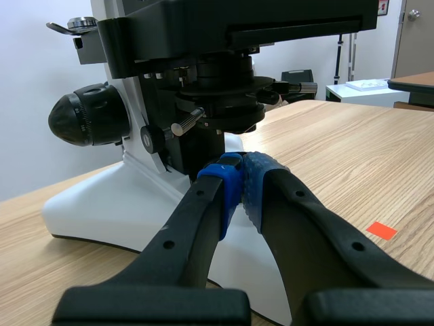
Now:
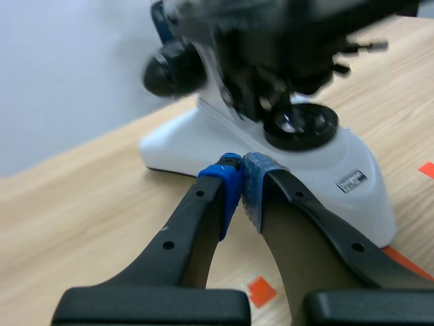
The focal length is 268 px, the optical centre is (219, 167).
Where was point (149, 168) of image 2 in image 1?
[54, 236]
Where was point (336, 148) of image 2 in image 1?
hidden
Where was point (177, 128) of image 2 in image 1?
[94, 184]
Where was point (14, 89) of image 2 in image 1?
out of view
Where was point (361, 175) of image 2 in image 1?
hidden
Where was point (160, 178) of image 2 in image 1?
[67, 248]
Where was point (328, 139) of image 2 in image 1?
hidden
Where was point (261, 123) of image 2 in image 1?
[187, 174]
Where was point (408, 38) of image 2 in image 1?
[335, 116]
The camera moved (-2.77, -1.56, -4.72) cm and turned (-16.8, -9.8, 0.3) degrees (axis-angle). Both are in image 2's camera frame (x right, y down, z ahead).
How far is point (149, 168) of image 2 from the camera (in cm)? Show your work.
Match in image 1: (54, 236)
Lens distortion: small
Corrected for the turn = (54, 236) rotated by (16.8, 9.8, -0.3) degrees = (116, 154)
Disparity in x = 116 - 149 = -33 px
Pixels from centre = 116 - 219 = -103 px
Depth = (focal length · move right - pixels from centre · move ahead) / disparity = (268 · (-2.77) - (-103) · (-4.72)) / (-33) = (-742.36 - 486.16) / (-33) = -1228.52 / (-33) = 37.2 cm
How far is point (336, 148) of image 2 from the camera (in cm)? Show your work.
Match in image 1: hidden, so can't triangulate
Depth by eye ≈ 22.3 cm
